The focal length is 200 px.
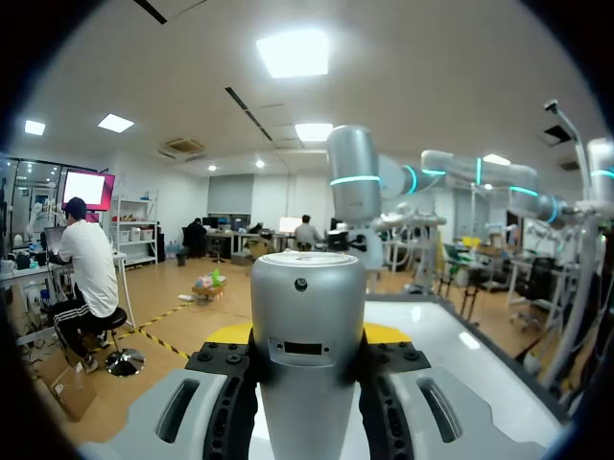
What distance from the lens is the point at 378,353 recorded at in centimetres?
7.3

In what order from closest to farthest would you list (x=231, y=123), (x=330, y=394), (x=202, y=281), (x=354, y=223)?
(x=330, y=394) → (x=354, y=223) → (x=202, y=281) → (x=231, y=123)

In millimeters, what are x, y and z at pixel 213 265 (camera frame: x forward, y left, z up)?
(4243, 2254, -659)

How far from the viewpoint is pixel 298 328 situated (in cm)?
7.1

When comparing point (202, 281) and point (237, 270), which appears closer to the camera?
point (202, 281)

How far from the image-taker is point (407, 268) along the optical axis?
4504 millimetres

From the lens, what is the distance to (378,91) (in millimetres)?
1839

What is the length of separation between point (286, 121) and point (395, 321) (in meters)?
3.08

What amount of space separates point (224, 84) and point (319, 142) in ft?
7.33

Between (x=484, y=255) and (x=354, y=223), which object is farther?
(x=484, y=255)

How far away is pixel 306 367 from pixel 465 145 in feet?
13.24

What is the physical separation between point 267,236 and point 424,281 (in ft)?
12.37

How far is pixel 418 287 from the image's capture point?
7.267 feet

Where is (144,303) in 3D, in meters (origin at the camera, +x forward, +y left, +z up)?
(1.814, 2.115, -0.836)

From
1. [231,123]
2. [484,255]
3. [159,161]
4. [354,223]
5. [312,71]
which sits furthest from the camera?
[159,161]

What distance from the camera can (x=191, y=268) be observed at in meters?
3.74

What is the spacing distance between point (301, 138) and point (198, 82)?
215.4 cm

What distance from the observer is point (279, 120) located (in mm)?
2702

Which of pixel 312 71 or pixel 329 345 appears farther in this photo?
pixel 312 71

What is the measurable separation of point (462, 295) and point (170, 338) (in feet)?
13.24

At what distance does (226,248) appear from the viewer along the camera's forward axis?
16.926ft

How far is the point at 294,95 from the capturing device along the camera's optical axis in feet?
6.74

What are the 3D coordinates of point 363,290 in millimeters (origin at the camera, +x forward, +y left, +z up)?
(82, -22, -23)
